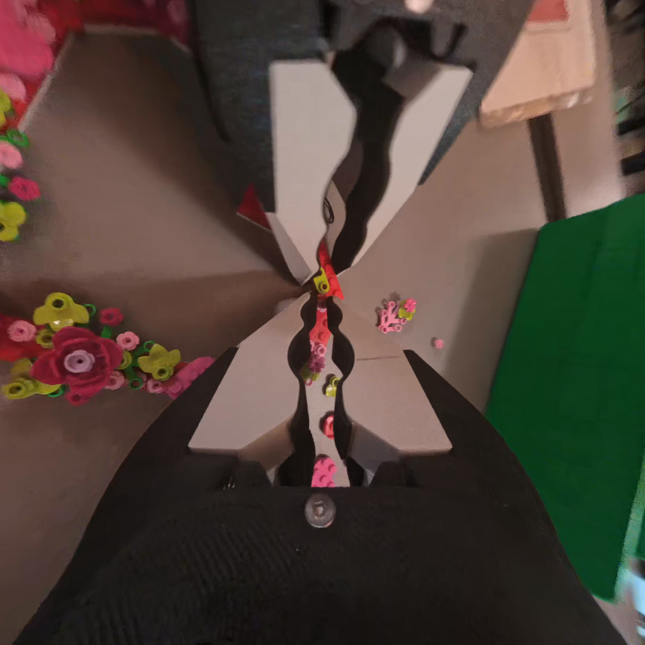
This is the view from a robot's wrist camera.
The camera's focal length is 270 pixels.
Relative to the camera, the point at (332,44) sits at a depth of 6.2 centimeters.
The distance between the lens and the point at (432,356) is 21.6 centimeters.
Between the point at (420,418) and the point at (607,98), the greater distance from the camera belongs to the point at (607,98).
